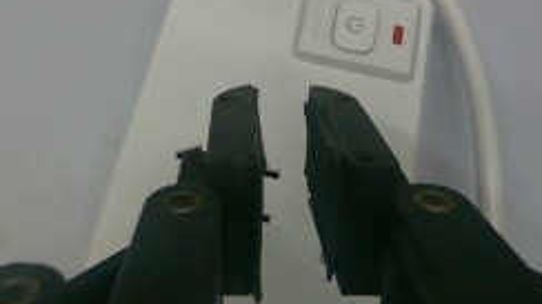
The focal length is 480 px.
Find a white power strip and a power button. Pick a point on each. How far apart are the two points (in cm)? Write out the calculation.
White power strip: at (274, 27), depth ≈ 15.3 cm
Power button: at (356, 16), depth ≈ 15.1 cm
Offset in the image plane ≈ 2.6 cm
Depth offset = 15.3 - 15.1 = 0.2 cm
Distance = sqrt(offset in the image plane^2 + depth offset^2) = sqrt(2.6^2 + 0.2^2) = 2.6 cm
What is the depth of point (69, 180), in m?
0.162
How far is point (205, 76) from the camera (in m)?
0.148
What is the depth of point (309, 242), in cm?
13.1
